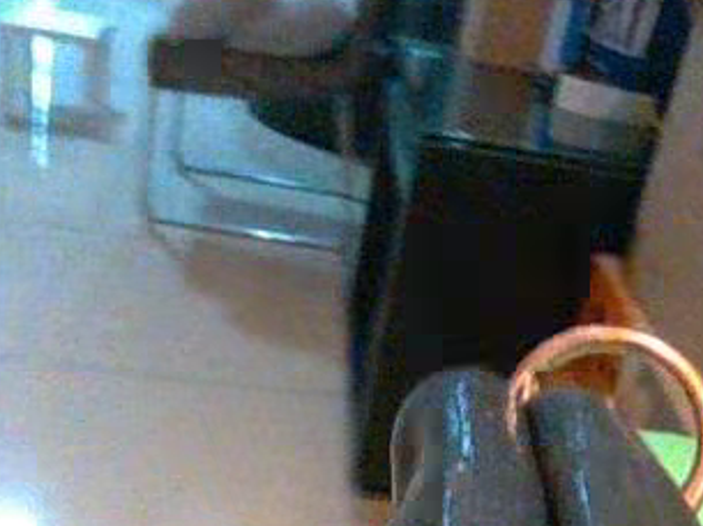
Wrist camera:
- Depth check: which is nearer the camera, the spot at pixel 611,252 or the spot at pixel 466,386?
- the spot at pixel 466,386
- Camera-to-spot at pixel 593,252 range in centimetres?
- 106.2 cm
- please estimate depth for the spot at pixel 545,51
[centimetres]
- 133.9 cm
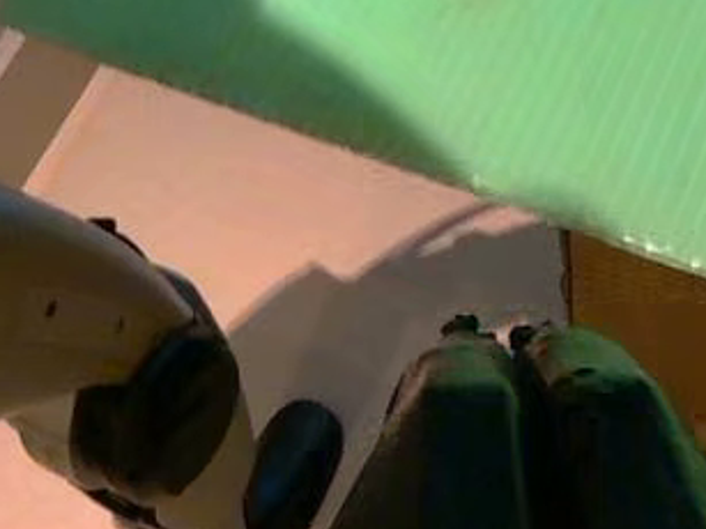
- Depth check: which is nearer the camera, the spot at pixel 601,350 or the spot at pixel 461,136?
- the spot at pixel 601,350
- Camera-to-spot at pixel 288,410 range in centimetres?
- 71.0 cm
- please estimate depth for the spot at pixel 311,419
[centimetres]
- 70.1 cm
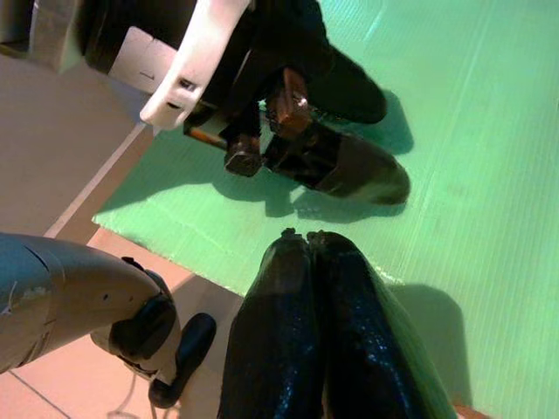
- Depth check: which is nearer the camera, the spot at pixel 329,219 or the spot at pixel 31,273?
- the spot at pixel 329,219
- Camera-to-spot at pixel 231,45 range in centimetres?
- 9.8 cm
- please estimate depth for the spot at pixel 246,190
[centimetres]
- 16.9 cm
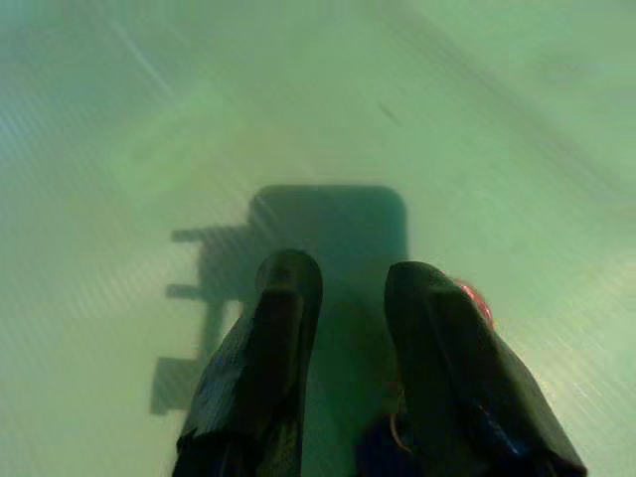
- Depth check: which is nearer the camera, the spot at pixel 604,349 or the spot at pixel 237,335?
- the spot at pixel 237,335
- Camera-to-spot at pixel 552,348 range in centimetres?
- 10.6 cm
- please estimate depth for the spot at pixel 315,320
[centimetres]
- 10.1 cm
